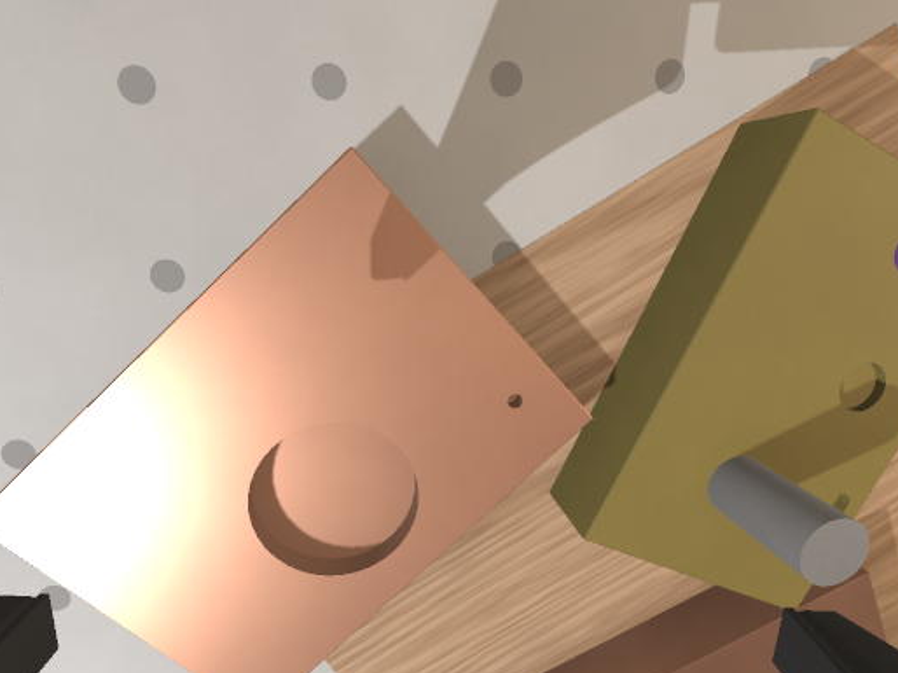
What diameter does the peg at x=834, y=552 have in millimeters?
18
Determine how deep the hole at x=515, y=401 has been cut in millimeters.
5
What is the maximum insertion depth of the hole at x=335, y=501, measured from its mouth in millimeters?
9
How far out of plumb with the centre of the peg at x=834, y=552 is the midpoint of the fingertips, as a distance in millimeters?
106
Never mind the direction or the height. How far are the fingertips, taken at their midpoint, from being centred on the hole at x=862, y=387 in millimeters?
140
